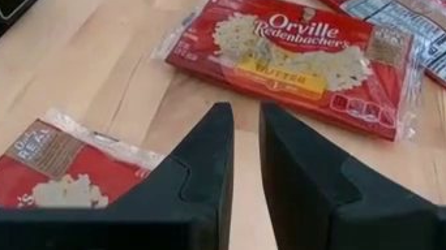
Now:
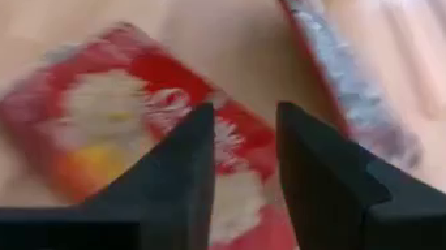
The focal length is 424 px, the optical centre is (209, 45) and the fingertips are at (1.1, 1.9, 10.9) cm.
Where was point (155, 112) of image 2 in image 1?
[273, 30]
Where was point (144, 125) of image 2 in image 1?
[270, 40]
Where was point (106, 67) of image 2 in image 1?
[225, 14]
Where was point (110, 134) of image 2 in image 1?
[251, 52]
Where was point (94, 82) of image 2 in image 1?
[222, 25]
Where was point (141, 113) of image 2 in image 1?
[264, 34]
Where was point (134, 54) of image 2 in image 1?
[240, 1]
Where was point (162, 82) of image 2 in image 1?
[266, 13]
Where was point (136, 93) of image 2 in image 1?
[253, 23]
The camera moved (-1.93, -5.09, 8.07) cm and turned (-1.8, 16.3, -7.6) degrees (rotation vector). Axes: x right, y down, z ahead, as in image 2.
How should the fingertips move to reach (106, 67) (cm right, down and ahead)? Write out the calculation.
Same point in image 1: (225, 14)
Lens distortion: small
Corrected for the turn = (225, 14) rotated by (1.8, -16.3, 7.6) degrees = (108, -6)
Shift in y = -6 - 67 = -73 px
Pixels from centre = -6 - 45 = -51 px
Depth = (focal length * move down - pixels from centre * move ahead) / shift = (424 * (-5.09) - (-51) * 8.07) / (-73) = (-2158.16 - (-411.57)) / (-73) = -1746.59 / (-73) = 23.9 cm
Right of the camera = (x - centre x) * depth / focal length = (106 - 209) * 23.9 / 424 = -5.8 cm
Down from the camera = (y - centre y) * depth / focal length = (67 - 45) * 23.9 / 424 = 1.2 cm
From the fingertips = (right, down, depth) - fingertips = (-5.8, 1.2, 23.9) - (1.1, 1.9, 10.9) = (-6.9, -0.7, 13.0) cm
Between the fingers? no
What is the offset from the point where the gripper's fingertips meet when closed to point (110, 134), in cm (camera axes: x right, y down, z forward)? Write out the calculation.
Same point in image 1: (251, 52)
Lens distortion: small
Corrected for the turn = (251, 52) rotated by (1.8, -16.3, 7.6) degrees = (129, 36)
Shift in y = 36 - 134 = -98 px
Pixels from centre = 36 - 45 = -9 px
Depth = (focal length * move down - pixels from centre * move ahead) / shift = (424 * (-5.09) - (-9) * 8.07) / (-98) = (-2158.16 - (-72.63)) / (-98) = -2085.53 / (-98) = 21.3 cm
Right of the camera = (x - centre x) * depth / focal length = (110 - 209) * 21.3 / 424 = -5.0 cm
Down from the camera = (y - centre y) * depth / focal length = (134 - 45) * 21.3 / 424 = 4.5 cm
From the fingertips = (right, down, depth) - fingertips = (-5.0, 4.5, 21.3) - (1.1, 1.9, 10.9) = (-6.1, 2.6, 10.4) cm
Between the fingers? no
